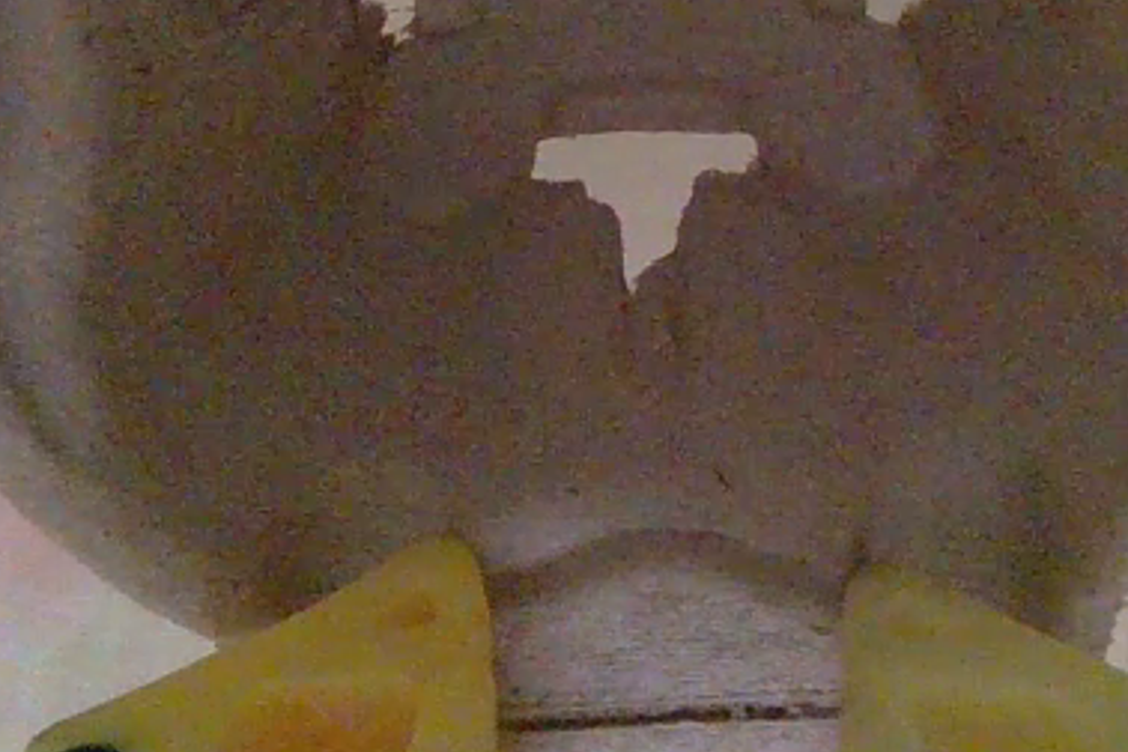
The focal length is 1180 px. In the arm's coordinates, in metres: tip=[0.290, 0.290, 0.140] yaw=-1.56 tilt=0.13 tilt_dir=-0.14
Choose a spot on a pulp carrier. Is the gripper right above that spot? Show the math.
Pulp carrier: at (649, 88)
Spot straight below the gripper: (673, 625)
Gap right in the image ≈ -0.002 m
Gap up in the image ≈ 0.036 m
Image right, in the arm's axes = (cos(yaw), sin(yaw)) = (cos(-1.56), sin(-1.56)) = (0.011, -1.000)
Image up, in the arm's axes = (-sin(yaw), cos(yaw)) = (1.000, 0.011)
Move = gap right × image right + gap up × image up = -0.002 × (0.011, -1.000) + 0.036 × (1.000, 0.011) = (0.036, 0.002) m
Goal = tip + move = (0.290, 0.290) + (0.036, 0.002) = (0.326, 0.292) m
Distance to move = √(0.036² + 0.002²) = 0.036 m
Lined up (within 0.02 m)? 0.036 ≥ 0.02, so no
